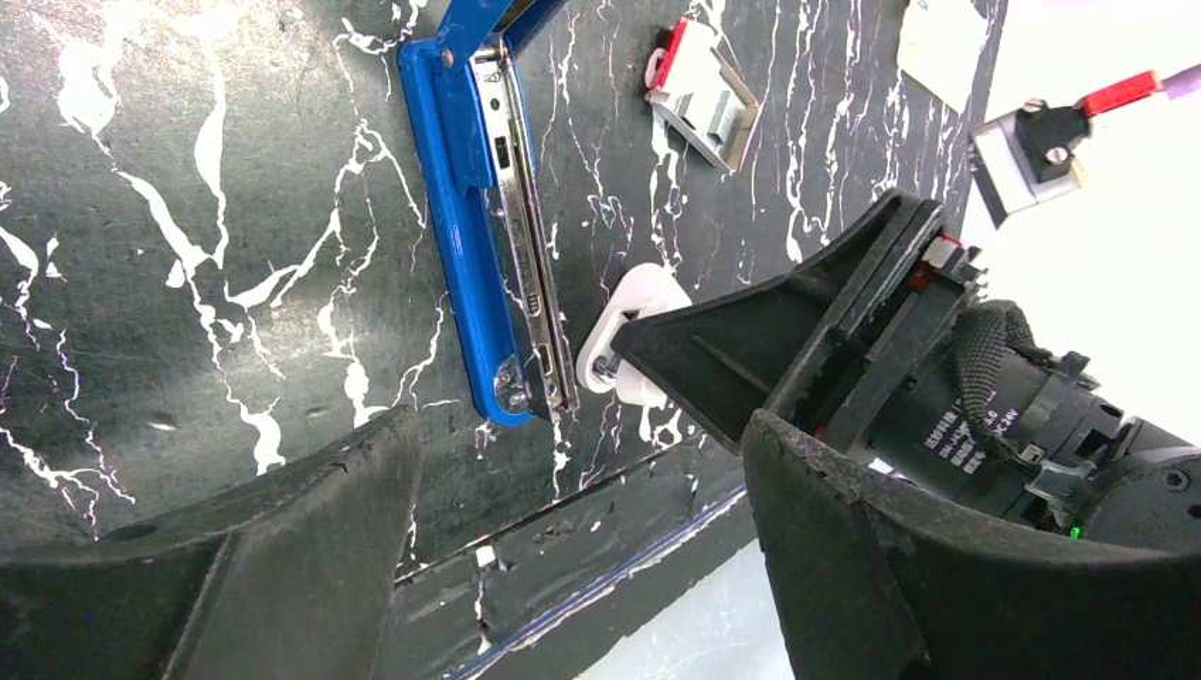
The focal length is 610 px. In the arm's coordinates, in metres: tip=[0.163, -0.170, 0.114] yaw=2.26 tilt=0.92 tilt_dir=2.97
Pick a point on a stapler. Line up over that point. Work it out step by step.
Stapler: at (460, 81)
Where the gripper would land: (377, 327)
Gap right in the image ≈ 0.023 m
Gap up in the image ≈ 0.082 m
Image right, in the arm's axes = (cos(yaw), sin(yaw)) = (cos(2.26), sin(2.26)) = (-0.636, 0.772)
Image up, in the arm's axes = (-sin(yaw), cos(yaw)) = (-0.772, -0.636)
Move = gap right × image right + gap up × image up = 0.023 × (-0.636, 0.772) + 0.082 × (-0.772, -0.636) = (-0.078, -0.034) m
New position = tip + move = (0.163, -0.170) + (-0.078, -0.034) = (0.085, -0.204) m
Distance to move = √((-0.078)² + (-0.034)²) = 0.085 m
Lined up before moving (within 0.02 m)? 0.085 ≥ 0.02, so no
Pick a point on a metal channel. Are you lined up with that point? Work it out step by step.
Metal channel: at (548, 374)
Where the gripper would land: (377, 327)
Gap right in the image ≈ 0.050 m
Gap up in the image ≈ -0.021 m
Image right, in the arm's axes = (cos(yaw), sin(yaw)) = (cos(2.26), sin(2.26)) = (-0.636, 0.772)
Image up, in the arm's axes = (-sin(yaw), cos(yaw)) = (-0.772, -0.636)
Move = gap right × image right + gap up × image up = 0.050 × (-0.636, 0.772) + (-0.021) × (-0.772, -0.636) = (-0.016, 0.052) m
New position = tip + move = (0.163, -0.170) + (-0.016, 0.052) = (0.147, -0.118) m
Distance to move = √((-0.016)² + 0.052²) = 0.054 m
Lined up (within 0.02 m)? 0.054 ≥ 0.02, so no
